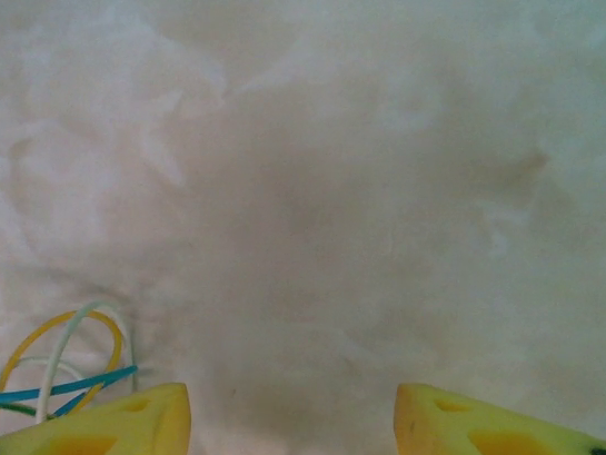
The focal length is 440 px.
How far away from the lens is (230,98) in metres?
0.112

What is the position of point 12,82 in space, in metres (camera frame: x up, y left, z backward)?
(0.043, 0.087, -0.128)

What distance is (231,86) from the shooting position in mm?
112

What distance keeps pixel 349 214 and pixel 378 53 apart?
0.125ft

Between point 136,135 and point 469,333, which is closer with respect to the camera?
point 469,333

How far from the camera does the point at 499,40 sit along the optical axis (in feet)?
0.323

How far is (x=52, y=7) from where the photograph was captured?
0.413 feet

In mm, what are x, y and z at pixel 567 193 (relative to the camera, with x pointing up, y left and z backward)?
(7, -56, -94)

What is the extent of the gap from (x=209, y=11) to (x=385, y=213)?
0.228ft

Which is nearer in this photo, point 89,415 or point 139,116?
point 89,415

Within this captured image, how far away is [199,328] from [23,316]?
5.7 centimetres

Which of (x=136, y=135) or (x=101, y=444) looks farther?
(x=136, y=135)

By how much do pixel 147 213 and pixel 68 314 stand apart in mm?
37

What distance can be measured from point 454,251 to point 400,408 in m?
0.036

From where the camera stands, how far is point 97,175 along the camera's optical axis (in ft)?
0.395

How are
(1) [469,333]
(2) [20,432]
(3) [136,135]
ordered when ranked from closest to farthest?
(2) [20,432], (1) [469,333], (3) [136,135]

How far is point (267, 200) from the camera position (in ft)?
0.357

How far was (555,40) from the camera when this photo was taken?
0.314 ft

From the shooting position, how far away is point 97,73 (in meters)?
0.121

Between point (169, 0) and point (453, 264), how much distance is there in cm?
10.0

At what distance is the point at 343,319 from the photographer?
104 mm

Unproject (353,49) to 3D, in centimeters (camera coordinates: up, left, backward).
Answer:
(4.2, -1.2, -10.6)

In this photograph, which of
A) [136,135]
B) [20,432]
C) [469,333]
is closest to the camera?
[20,432]
